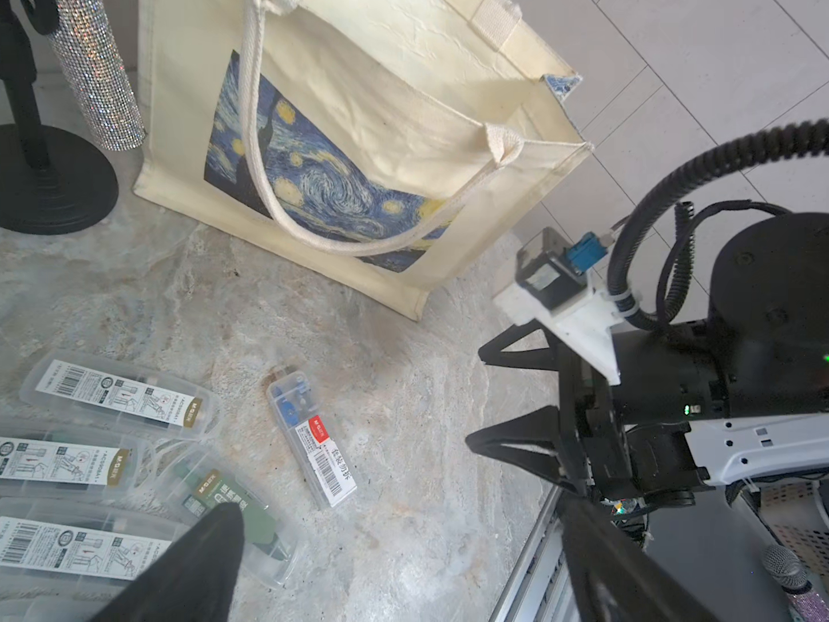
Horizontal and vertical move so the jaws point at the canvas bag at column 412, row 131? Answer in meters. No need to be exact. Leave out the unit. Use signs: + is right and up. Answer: (0.00, 0.06)
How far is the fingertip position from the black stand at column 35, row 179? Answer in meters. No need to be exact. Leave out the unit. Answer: 0.44
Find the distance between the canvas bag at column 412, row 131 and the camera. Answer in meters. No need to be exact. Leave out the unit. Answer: 0.26
